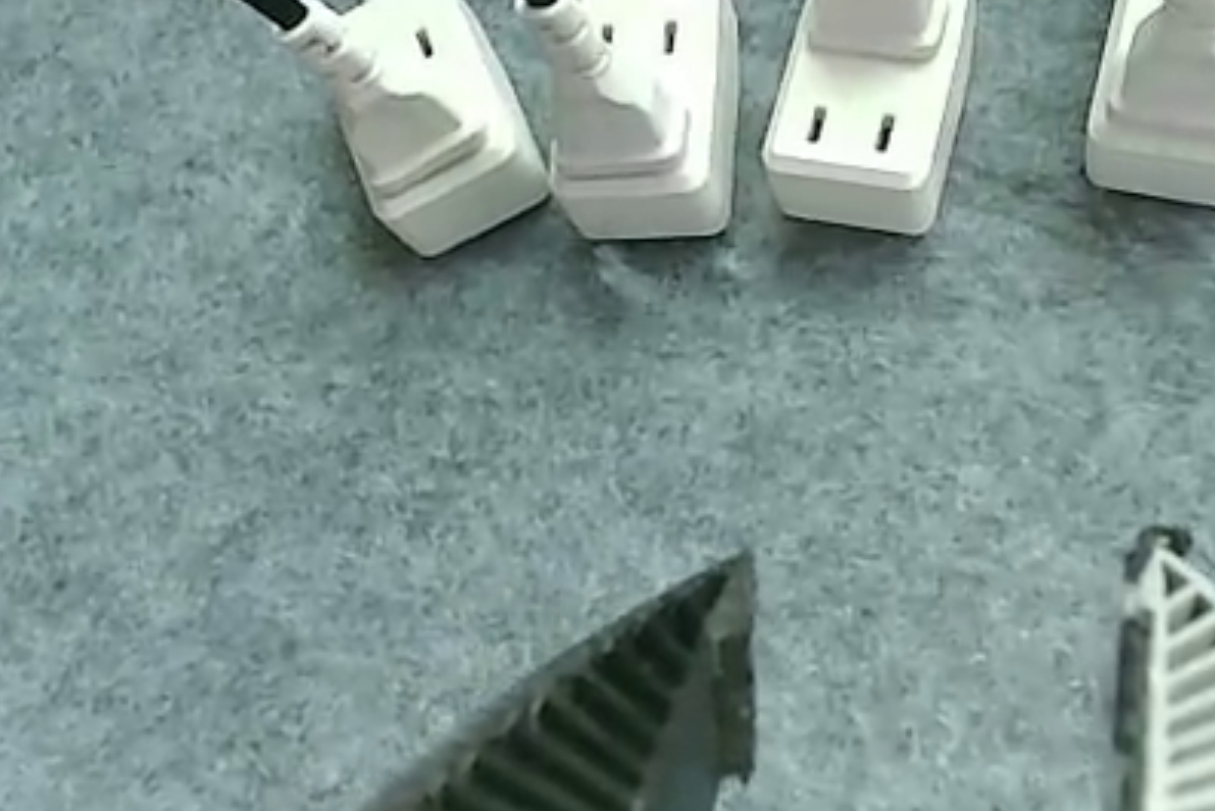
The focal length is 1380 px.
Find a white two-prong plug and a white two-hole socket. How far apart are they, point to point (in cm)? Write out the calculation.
White two-prong plug: pixel (879, 56), depth ~ 23.7 cm
White two-hole socket: pixel (1136, 154), depth ~ 22.7 cm
Offset across the image ~ 4.6 cm
Depth offset = 23.7 - 22.7 = 1.0 cm
Straight-line distance = sqrt(offset across the image**2 + depth offset**2) = sqrt(4.6**2 + 1.0**2) = 4.7 cm
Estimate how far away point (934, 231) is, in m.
0.248
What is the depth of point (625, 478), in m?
0.245
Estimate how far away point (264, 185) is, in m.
0.280
